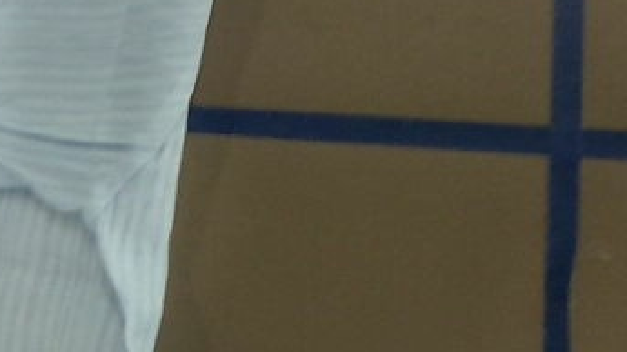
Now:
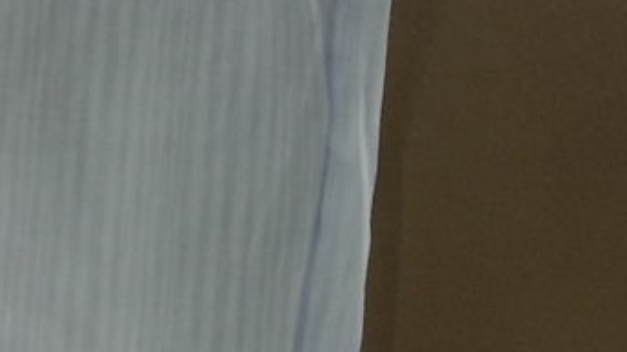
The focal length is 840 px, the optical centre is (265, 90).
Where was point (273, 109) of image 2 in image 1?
out of view
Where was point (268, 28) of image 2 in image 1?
out of view
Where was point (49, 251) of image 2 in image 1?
out of view
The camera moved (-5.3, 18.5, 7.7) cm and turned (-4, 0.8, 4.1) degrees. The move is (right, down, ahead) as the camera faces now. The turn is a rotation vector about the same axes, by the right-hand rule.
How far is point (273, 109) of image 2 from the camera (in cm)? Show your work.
Same point in image 1: out of view, so can't triangulate
Depth by eye ≈ 21.1 cm
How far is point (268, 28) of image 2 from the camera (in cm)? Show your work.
Same point in image 1: out of view, so can't triangulate
Depth by eye ≈ 21.1 cm
